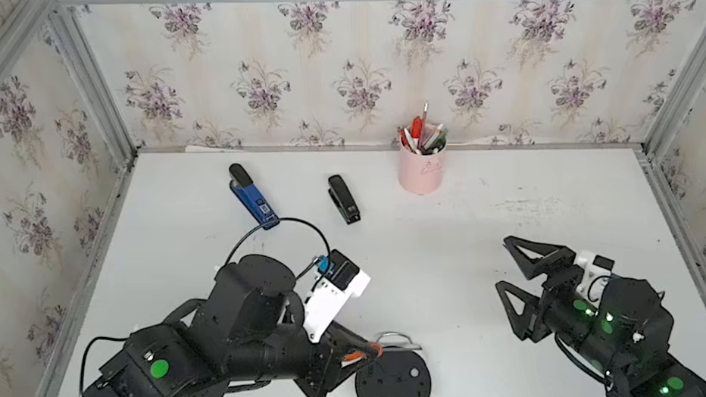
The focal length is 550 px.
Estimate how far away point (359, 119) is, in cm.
121.1
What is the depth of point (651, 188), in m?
1.19
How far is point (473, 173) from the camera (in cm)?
119.9
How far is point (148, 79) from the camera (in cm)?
112.3
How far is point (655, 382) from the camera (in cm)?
58.5
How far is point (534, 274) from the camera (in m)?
0.67
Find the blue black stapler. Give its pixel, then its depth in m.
(250, 195), 1.101 m
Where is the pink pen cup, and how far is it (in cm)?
(421, 163), 108.5 cm
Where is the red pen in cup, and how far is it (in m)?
(417, 123), 1.091 m
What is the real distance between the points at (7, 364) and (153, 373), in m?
0.58
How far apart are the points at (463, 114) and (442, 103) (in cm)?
5.7
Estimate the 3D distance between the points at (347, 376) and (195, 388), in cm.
19.7
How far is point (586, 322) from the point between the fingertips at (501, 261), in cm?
14.6
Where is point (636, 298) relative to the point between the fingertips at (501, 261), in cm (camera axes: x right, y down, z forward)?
9.8, 1.8, -18.3
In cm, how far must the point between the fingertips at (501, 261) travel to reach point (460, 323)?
24.3
